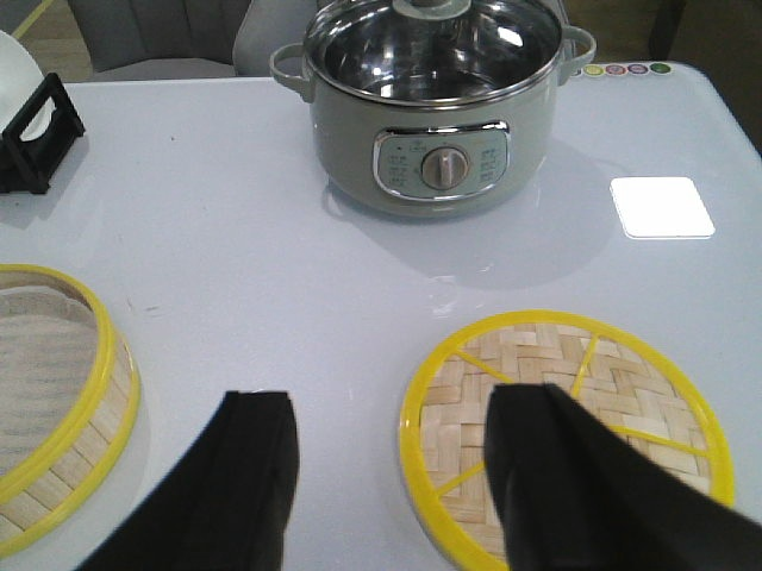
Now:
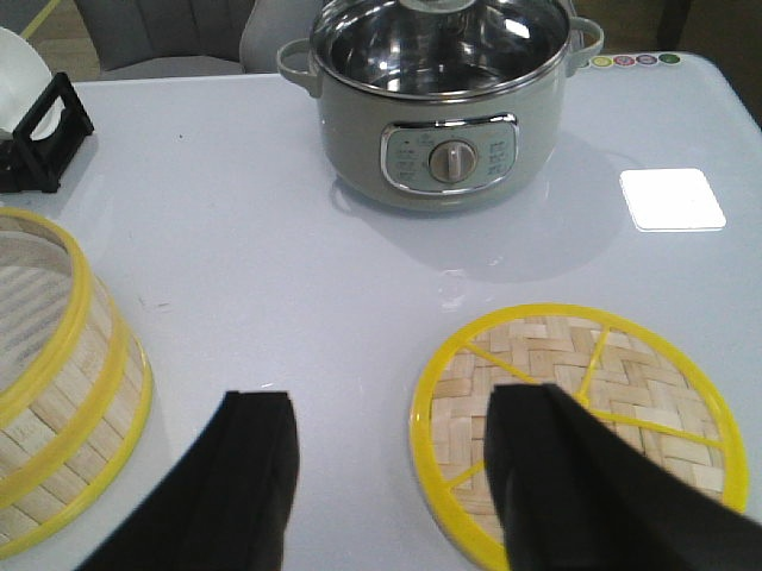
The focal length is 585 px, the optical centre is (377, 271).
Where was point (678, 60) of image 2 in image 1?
[668, 69]
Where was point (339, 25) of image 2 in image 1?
[333, 30]
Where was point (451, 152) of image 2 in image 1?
[443, 159]
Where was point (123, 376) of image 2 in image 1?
[110, 381]
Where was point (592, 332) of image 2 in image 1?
[581, 340]
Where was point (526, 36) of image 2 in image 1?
[519, 44]
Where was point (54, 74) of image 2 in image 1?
[45, 74]
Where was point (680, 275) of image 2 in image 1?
[669, 283]
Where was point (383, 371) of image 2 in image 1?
[373, 377]
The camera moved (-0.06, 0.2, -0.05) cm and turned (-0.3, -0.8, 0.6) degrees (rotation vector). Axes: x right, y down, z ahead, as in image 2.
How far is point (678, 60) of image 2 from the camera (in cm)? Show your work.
In image 1: (668, 69)
Lens distortion: small
With the camera's turn undone = (668, 69) rotated by (0.3, 0.8, -0.6) degrees = (677, 61)
Shift in x = 677 − 678 = -1 px, too small to triangulate
Estimated depth ≈ 75.4 cm
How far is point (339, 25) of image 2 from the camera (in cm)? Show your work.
In image 1: (333, 30)
Lens distortion: small
With the camera's turn undone = (333, 30) rotated by (0.3, 0.8, -0.6) degrees = (339, 27)
Shift in y = 27 − 25 = 2 px, too small to triangulate
Estimated depth ≈ 56.6 cm
